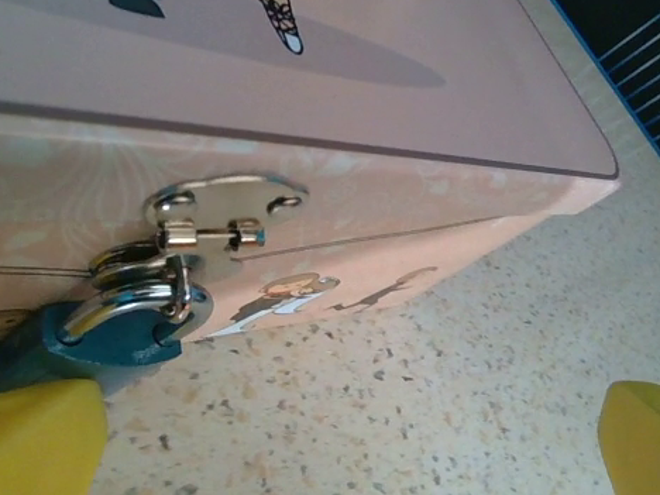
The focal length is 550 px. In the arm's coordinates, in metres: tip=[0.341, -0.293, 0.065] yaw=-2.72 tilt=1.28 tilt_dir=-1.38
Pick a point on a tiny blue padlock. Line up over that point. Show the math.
Tiny blue padlock: pixel (74, 346)
Spot straight below the gripper: (208, 477)
Gap right in the image ≈ -0.043 m
Gap up in the image ≈ 0.001 m
Image right, in the arm's axes = (cos(yaw), sin(yaw)) = (cos(-2.72), sin(-2.72)) = (-0.912, -0.409)
Image up, in the arm's axes = (-sin(yaw), cos(yaw)) = (0.409, -0.912)
Move = gap right * image right + gap up * image up = -0.043 * (-0.912, -0.409) + 0.001 * (0.409, -0.912) = (0.040, 0.017) m
Goal = tip + move = (0.341, -0.293) + (0.040, 0.017) = (0.381, -0.276) m
Length of the move = sqrt(0.040^2 + 0.017^2) = 0.043 m
Lined up before moving (within 0.02 m)? 0.043 >= 0.02, so no
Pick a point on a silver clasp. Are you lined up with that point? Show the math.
Silver clasp: pixel (222, 208)
Spot straight below the gripper: (208, 477)
Gap right in the image ≈ -0.037 m (measured parallel to the ground, though from here the point appears right of the landing spot)
Gap up in the image ≈ 0.011 m
Image right, in the arm's axes = (cos(yaw), sin(yaw)) = (cos(-2.72), sin(-2.72)) = (-0.912, -0.409)
Image up, in the arm's axes = (-sin(yaw), cos(yaw)) = (0.409, -0.912)
Move = gap right * image right + gap up * image up = -0.037 * (-0.912, -0.409) + 0.011 * (0.409, -0.912) = (0.038, 0.005) m
Goal = tip + move = (0.341, -0.293) + (0.038, 0.005) = (0.379, -0.288) m
Length of the move = sqrt(0.038^2 + 0.005^2) = 0.038 m
Lined up (within 0.02 m)? 0.038 >= 0.02, so no
